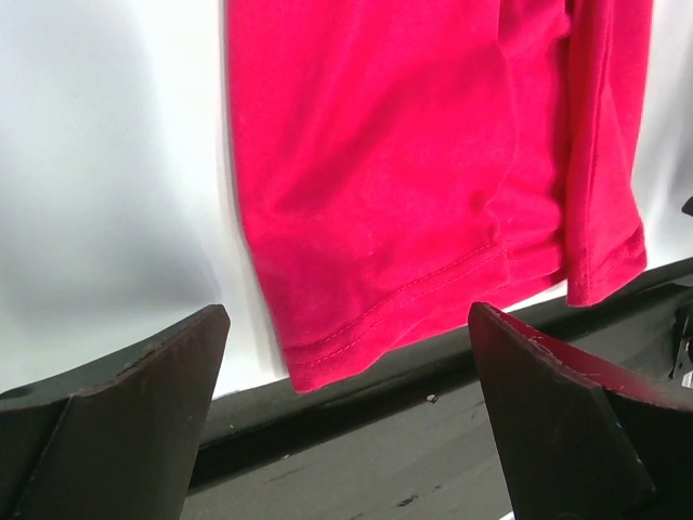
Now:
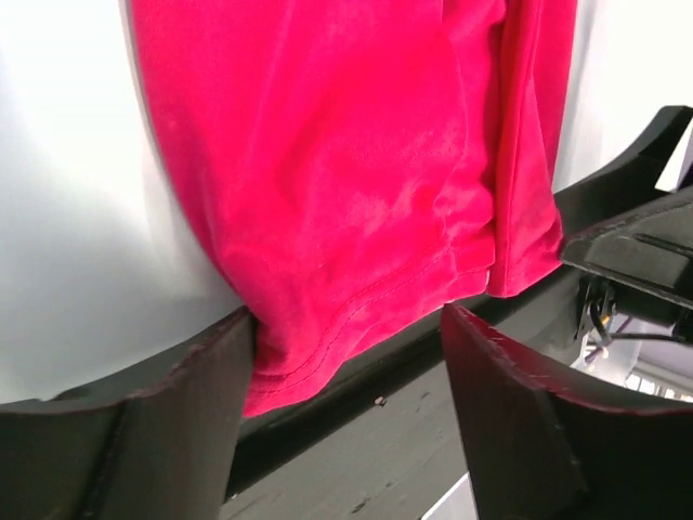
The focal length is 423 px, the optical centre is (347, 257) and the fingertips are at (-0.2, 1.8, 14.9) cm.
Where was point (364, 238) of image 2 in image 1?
[415, 233]
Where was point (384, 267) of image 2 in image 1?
[435, 261]
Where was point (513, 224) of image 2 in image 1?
[591, 230]
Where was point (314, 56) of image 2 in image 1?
[375, 66]
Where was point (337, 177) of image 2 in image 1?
[386, 172]
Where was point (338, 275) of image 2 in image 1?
[388, 265]
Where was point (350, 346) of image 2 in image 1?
[398, 333]
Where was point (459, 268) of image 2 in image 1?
[514, 271]
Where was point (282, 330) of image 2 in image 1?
[323, 308]
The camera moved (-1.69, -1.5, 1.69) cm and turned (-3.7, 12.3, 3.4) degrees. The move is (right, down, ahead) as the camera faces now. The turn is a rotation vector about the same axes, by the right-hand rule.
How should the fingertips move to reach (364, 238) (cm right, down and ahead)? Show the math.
Same point in image 1: (415, 233)
Lens distortion: small
Without the rotation = (415, 233) rotated by (3.7, -12.3, -3.4) degrees = (321, 204)
Shift in x = 321 - 364 = -43 px
Pixels from centre = 321 - 347 = -26 px
Depth = (focal length * move right - pixels from centre * move ahead) / shift = (423 * (-1.69) - (-26) * 1.69) / (-43) = (-714.87 - (-43.94)) / (-43) = -670.93 / (-43) = 15.6 cm
Right of the camera = (x - centre x) * depth / focal length = (364 - 347) * 15.6 / 423 = 0.6 cm
Down from the camera = (y - centre y) * depth / focal length = (238 - 257) * 15.6 / 423 = -0.7 cm
From the fingertips = (right, down, depth) - fingertips = (0.6, -0.7, 15.6) - (-0.2, 1.8, 14.9) = (0.8, -2.5, 0.7) cm
Between the fingers? no
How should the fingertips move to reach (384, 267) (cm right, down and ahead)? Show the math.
Same point in image 1: (435, 261)
Lens distortion: small
Without the rotation = (435, 261) rotated by (3.7, -12.3, -3.4) degrees = (342, 231)
Shift in x = 342 - 384 = -42 px
Pixels from centre = 342 - 347 = -5 px
Depth = (focal length * move right - pixels from centre * move ahead) / shift = (423 * (-1.69) - (-5) * 1.69) / (-42) = (-714.87 - (-8.45)) / (-42) = -706.42 / (-42) = 16.8 cm
Right of the camera = (x - centre x) * depth / focal length = (384 - 347) * 16.8 / 423 = 1.5 cm
Down from the camera = (y - centre y) * depth / focal length = (267 - 257) * 16.8 / 423 = 0.4 cm
From the fingertips = (right, down, depth) - fingertips = (1.5, 0.4, 16.8) - (-0.2, 1.8, 14.9) = (1.7, -1.4, 1.9) cm
Between the fingers? no
